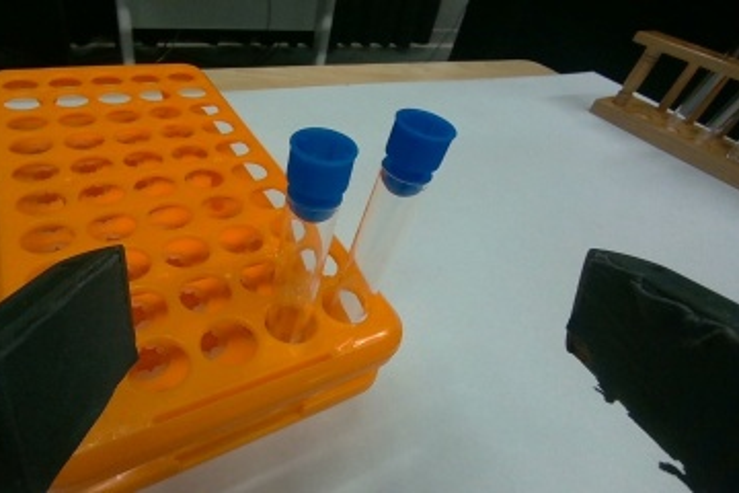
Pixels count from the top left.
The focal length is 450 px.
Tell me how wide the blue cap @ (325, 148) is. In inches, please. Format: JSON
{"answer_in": 0.6}
